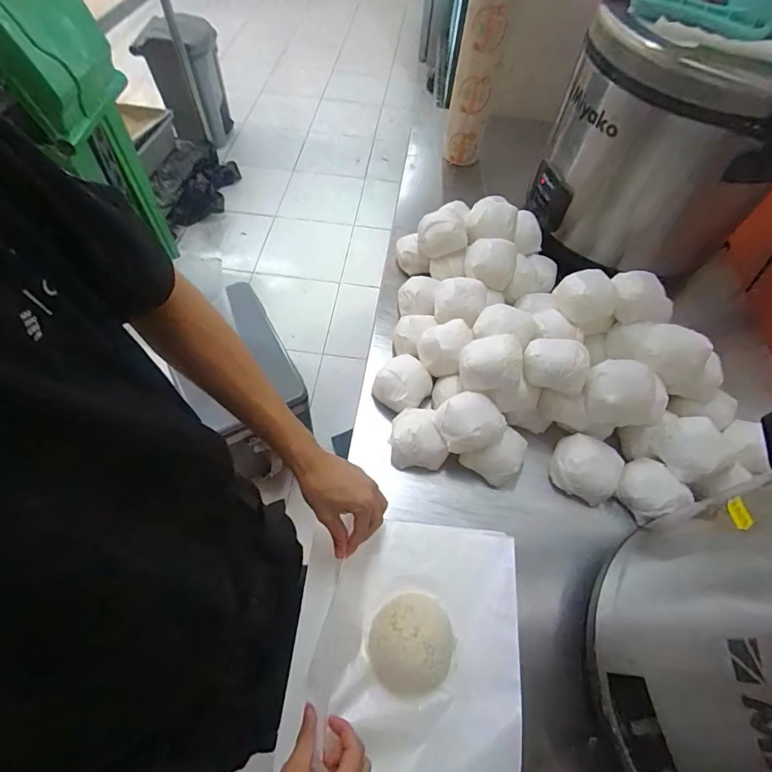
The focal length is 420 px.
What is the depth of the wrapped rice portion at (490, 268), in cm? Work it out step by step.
Edges: (496, 238), (496, 291)
Real size: about 9.0 cm
Apparent size = 291 - 238 = 53 px
Depth = focal length * real size / apparent size = 420 * 9.0 / 53 = 71.3 cm
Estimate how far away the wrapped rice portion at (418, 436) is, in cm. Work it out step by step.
Edges: (419, 408), (419, 468)
Real size: about 8.5 cm
Apparent size = 468 - 408 = 60 px
Depth = focal length * real size / apparent size = 420 * 8.5 / 60 = 59.5 cm
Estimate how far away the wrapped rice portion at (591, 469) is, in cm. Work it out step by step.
Edges: (552, 453), (618, 484)
Real size: about 10.0 cm
Apparent size = sqrt((618 - 552)^2 + (484 - 453)^2) = 73 px
Depth = focal length * real size / apparent size = 420 * 10.0 / 73 = 57.5 cm
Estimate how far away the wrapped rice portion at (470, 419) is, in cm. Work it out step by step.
Edges: (441, 437), (497, 407)
Real size: about 8.5 cm
Apparent size = sqrt((497 - 441)^2 + (437 - 407)^2) = 64 px
Depth = focal length * real size / apparent size = 420 * 8.5 / 64 = 55.8 cm
